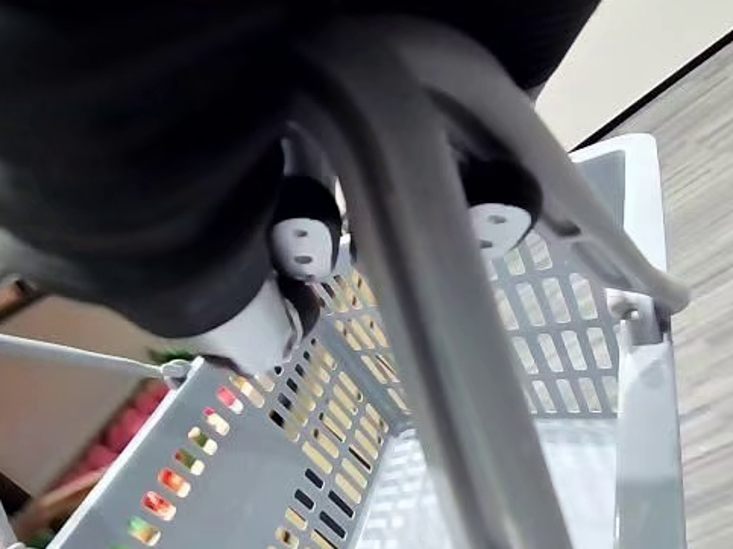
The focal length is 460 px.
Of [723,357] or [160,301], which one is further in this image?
[723,357]

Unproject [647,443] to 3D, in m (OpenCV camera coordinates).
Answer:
(0.070, 0.043, 0.123)

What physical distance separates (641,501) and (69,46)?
0.458 ft

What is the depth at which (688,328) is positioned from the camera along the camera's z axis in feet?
3.00

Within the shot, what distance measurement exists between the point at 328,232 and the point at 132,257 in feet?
0.12

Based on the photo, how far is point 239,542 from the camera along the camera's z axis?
10.55 inches

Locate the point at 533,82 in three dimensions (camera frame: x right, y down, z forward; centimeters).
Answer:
(2.7, -3.2, 8.1)

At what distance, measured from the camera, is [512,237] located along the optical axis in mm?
93

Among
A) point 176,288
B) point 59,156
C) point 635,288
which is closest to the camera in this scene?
point 59,156

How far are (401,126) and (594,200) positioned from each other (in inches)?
2.38

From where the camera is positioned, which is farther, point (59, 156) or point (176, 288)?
point (176, 288)

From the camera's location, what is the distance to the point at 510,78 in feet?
0.25

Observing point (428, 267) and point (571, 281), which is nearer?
point (428, 267)

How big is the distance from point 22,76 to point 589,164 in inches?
9.86

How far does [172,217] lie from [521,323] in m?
0.27

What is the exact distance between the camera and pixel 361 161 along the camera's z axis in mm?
58

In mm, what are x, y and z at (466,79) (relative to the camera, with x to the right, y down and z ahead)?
(14, -28, 69)

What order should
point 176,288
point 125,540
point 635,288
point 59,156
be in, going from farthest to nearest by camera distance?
point 125,540
point 635,288
point 176,288
point 59,156

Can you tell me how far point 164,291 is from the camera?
0.237 ft

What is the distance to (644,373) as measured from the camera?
0.457ft

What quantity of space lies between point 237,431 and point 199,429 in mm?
28

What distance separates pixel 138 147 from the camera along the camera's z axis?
54 mm

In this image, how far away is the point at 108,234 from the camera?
0.06 m
